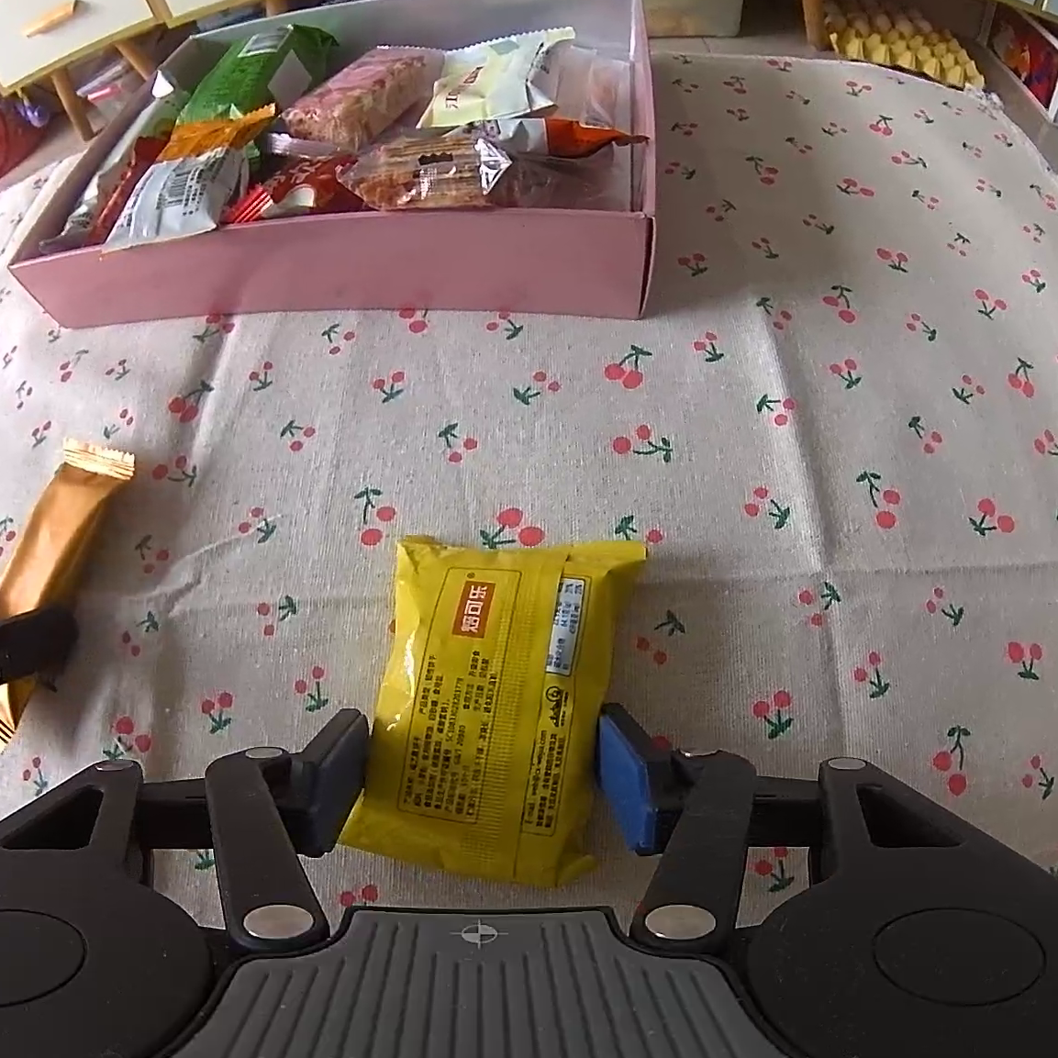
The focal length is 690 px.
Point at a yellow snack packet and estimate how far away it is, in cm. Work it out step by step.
Pixel: (492, 706)
Opposite edges: (462, 876), (519, 548)
Size in the image = sqrt((519 - 462)^2 + (876 - 548)^2) = 333 px
Actual size: about 7.1 cm
Depth = focal length * actual size / size in the image = 690 * 7.1 / 333 = 14.7 cm
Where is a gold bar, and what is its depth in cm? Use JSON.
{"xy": [56, 539], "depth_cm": 19.2}
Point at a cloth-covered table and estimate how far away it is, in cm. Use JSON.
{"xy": [845, 476], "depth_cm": 18.2}
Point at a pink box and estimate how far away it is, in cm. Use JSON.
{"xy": [342, 276], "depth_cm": 21.5}
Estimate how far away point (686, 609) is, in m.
0.17
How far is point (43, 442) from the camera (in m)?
0.23
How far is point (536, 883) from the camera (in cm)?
12.5
